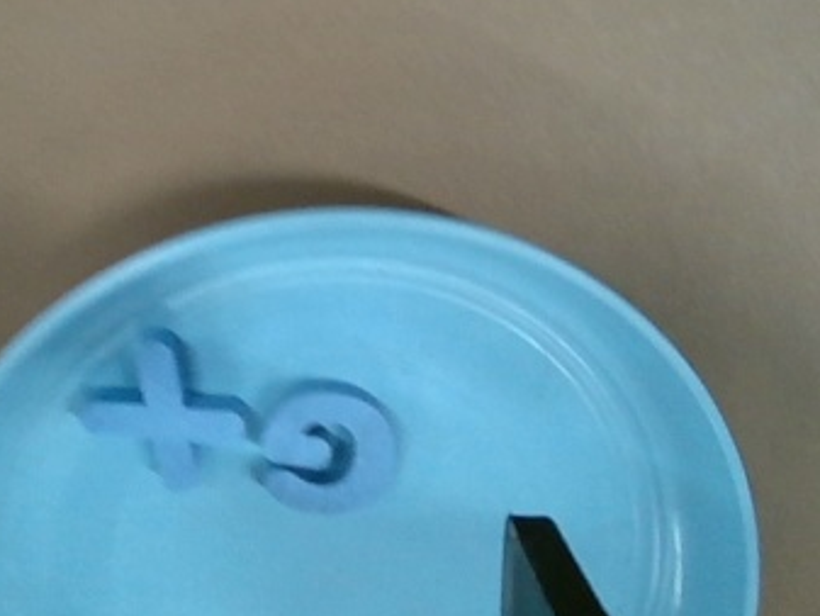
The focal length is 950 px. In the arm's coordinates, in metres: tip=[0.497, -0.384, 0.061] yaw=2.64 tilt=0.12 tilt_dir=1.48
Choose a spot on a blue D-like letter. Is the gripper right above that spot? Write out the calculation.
Blue D-like letter: at (332, 441)
Where the gripper would land: (230, 423)
Gap right in the picture: about 0.024 m
Gap up in the picture: about -0.006 m
Picture right, in the arm's axes = (cos(yaw), sin(yaw)) = (cos(2.64), sin(2.64)) = (-0.877, 0.481)
Picture up, in the arm's axes = (-sin(yaw), cos(yaw)) = (-0.481, -0.877)
Move = gap right * picture right + gap up * picture up = 0.024 * (-0.877, 0.481) + (-0.006) * (-0.481, -0.877) = (-0.018, 0.017) m
Goal = tip + move = (0.497, -0.384) + (-0.018, 0.017) = (0.479, -0.367) m
Distance to move = sqrt((-0.018)^2 + 0.017^2) = 0.025 m
Lined up (within 0.02 m)? 0.025 >= 0.02, so no
